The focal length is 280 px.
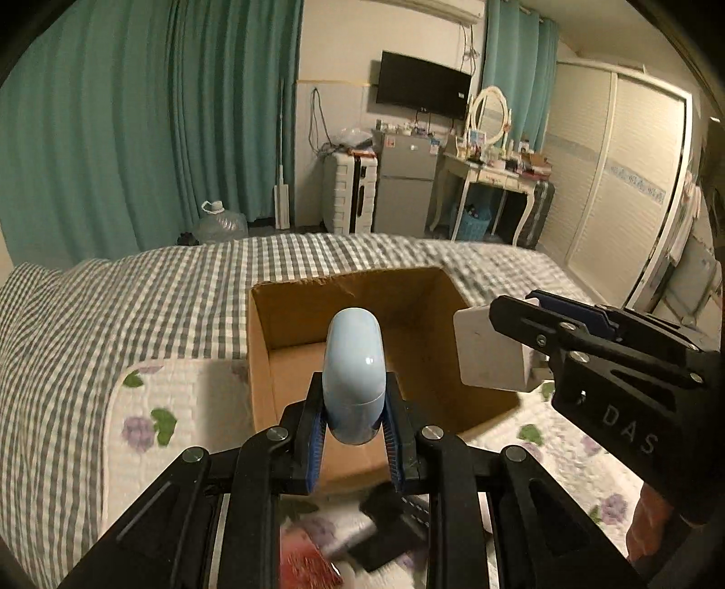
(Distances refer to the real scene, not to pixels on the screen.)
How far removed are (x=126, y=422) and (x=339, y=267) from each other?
0.38m

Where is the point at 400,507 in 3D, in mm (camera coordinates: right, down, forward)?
(49, 200, 229)

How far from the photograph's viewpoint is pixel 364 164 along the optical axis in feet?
5.00

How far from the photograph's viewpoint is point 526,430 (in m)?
0.28

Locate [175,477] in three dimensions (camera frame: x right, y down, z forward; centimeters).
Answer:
(-4.6, 4.4, 5.2)

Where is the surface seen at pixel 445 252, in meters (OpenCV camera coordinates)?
(0.192, -0.120, 0.547)

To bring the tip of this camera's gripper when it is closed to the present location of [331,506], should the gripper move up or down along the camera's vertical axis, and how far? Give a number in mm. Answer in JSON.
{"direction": "down", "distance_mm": 158}

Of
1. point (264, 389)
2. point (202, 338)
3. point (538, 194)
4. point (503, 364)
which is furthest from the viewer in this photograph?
point (538, 194)

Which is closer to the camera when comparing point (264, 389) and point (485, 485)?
point (485, 485)

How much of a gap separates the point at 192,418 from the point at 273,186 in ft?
6.68

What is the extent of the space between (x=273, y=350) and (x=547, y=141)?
2902 mm

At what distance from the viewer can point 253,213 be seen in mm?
2023

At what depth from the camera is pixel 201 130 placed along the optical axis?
1.48 metres

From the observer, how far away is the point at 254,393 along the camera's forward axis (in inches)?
7.44

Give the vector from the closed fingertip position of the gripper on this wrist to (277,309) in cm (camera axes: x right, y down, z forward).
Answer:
(-7.6, -3.6, 14.7)

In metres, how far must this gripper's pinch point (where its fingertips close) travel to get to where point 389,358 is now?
0.22

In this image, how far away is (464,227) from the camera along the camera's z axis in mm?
1925

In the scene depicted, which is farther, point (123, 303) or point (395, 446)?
point (123, 303)

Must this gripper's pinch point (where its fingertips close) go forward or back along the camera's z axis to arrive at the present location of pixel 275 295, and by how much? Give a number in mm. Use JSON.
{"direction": "forward", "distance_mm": 135}

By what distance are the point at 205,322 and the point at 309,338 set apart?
14.7cm

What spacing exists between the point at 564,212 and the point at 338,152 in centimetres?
195.0

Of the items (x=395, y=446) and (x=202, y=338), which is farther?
(x=202, y=338)

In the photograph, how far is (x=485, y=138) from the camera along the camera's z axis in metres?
1.73

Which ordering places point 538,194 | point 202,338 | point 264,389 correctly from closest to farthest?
point 264,389
point 202,338
point 538,194

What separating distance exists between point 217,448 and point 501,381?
0.861ft

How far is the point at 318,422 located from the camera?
0.09m

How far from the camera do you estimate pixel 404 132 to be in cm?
152.1
